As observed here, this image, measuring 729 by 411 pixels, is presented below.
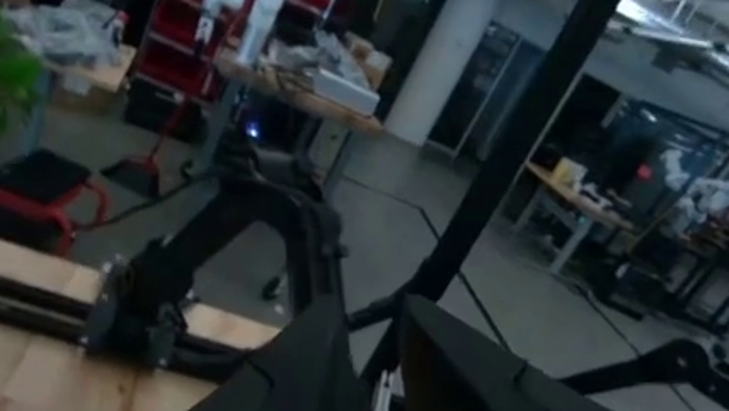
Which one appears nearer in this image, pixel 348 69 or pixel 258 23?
pixel 258 23

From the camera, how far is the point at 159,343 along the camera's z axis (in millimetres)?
745

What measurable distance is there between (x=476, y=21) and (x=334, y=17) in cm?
236.6

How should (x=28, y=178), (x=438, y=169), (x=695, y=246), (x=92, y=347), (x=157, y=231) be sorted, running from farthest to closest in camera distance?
(x=438, y=169) → (x=695, y=246) → (x=157, y=231) → (x=28, y=178) → (x=92, y=347)

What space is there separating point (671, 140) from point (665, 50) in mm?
884

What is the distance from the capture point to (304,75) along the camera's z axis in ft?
8.146

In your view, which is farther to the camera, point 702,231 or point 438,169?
point 438,169

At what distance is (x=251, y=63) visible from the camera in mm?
2325

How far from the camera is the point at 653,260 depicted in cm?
533.2

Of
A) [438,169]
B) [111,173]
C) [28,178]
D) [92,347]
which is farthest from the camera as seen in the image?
[438,169]

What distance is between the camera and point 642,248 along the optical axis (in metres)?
5.319

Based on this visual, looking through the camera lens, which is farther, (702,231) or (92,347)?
(702,231)

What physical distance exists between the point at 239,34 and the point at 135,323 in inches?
71.85

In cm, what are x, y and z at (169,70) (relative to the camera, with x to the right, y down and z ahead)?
(-133.8, -91.9, 372.3)

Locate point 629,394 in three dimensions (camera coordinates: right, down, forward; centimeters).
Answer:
(170.2, 122.3, 360.4)

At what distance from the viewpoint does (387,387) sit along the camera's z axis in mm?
825

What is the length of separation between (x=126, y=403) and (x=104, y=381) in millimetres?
45

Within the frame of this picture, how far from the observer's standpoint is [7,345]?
0.660 m

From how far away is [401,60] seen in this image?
580.6 centimetres

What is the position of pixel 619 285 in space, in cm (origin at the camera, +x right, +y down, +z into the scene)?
(234.5, 74.6, 522.0)

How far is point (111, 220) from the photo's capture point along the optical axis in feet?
8.045

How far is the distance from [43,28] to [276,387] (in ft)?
7.616

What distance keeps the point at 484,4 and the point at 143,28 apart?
11.684 feet
